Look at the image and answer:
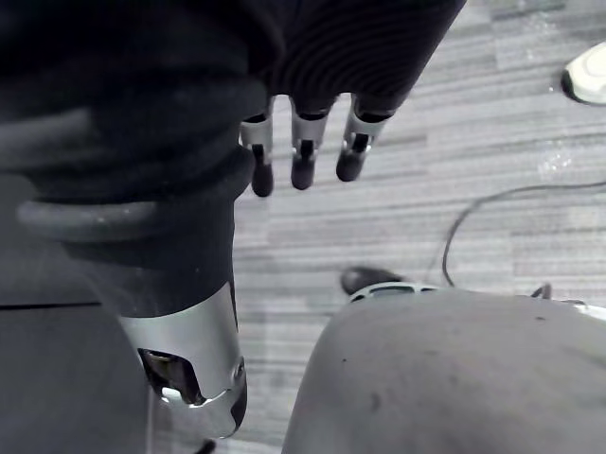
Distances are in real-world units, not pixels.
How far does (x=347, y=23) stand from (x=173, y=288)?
0.073m

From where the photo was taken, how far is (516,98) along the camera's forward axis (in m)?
0.545

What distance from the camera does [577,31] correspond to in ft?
1.708

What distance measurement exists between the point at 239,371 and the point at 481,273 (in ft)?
1.884

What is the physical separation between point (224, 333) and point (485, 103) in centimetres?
68.3

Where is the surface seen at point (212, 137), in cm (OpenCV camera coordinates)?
(-1.6, -1.9, 5.5)

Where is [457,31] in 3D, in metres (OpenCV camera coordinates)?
(0.334, -0.429, 0.591)

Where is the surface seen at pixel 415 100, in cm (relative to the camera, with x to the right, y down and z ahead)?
(24.7, -28.7, 59.9)

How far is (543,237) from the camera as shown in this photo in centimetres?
51.4

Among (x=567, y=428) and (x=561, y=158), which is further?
(x=561, y=158)

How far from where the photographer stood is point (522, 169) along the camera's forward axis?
533 mm

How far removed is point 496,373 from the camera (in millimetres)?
71

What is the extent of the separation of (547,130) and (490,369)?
656 millimetres

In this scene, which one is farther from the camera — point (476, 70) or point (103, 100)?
point (476, 70)

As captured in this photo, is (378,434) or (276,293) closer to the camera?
(378,434)

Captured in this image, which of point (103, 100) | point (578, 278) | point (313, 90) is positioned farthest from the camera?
point (578, 278)

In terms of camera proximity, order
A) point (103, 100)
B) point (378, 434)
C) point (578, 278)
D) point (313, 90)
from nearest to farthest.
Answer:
point (103, 100) → point (378, 434) → point (313, 90) → point (578, 278)

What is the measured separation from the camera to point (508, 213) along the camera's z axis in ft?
1.752

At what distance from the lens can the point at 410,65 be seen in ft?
0.276

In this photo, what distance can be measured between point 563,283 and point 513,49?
0.456 m

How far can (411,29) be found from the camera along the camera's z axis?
0.229 ft

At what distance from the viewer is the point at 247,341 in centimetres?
64.6

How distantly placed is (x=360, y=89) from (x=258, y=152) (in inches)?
2.25
